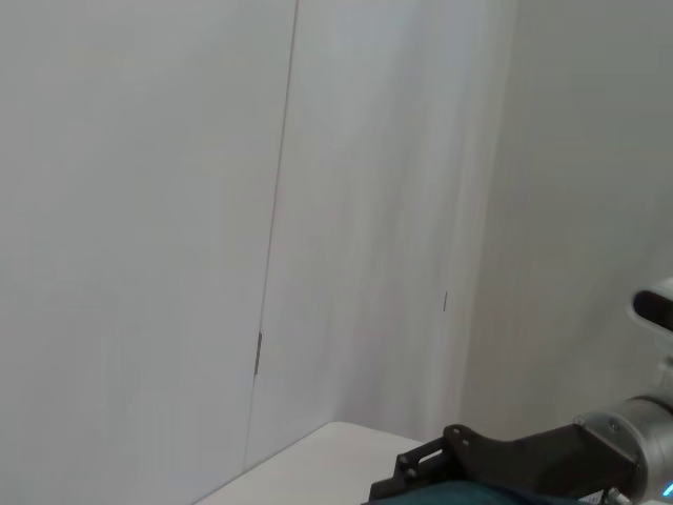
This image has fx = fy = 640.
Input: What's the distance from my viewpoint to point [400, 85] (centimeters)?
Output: 87.8
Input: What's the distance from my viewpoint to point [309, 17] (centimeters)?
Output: 62.3
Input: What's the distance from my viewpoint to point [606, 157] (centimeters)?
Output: 149.2
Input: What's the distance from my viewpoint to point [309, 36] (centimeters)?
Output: 62.8
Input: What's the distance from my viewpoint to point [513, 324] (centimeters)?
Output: 157.7
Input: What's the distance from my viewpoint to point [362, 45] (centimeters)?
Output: 74.6
